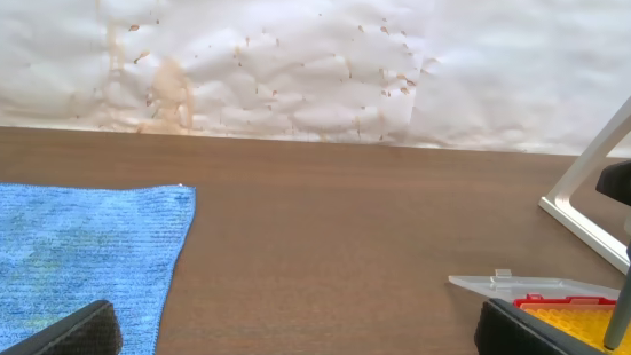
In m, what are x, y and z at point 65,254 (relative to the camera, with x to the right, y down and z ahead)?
(-0.233, 0.072, 0.327)

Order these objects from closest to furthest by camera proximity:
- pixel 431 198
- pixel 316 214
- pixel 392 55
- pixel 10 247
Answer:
pixel 10 247
pixel 316 214
pixel 431 198
pixel 392 55

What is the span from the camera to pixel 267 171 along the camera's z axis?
526 millimetres

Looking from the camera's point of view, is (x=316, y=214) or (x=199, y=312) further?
(x=316, y=214)

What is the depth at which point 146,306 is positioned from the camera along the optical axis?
0.290 meters

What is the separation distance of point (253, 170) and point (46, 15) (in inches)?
14.26

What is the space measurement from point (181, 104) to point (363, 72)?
11.59 inches

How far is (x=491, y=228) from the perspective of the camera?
1.529 ft

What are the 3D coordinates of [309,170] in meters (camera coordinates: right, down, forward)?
(-0.009, -0.011, 0.542)

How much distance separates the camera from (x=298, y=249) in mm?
386

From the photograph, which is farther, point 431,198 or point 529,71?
point 529,71

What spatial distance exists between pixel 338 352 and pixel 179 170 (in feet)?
1.076

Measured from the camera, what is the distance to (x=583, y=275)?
408 mm

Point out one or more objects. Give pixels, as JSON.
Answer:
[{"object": "box", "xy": [594, 317]}]

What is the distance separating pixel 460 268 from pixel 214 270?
0.249m

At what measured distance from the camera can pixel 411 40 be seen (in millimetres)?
591

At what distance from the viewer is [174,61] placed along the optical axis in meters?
0.551

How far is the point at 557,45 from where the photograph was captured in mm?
632
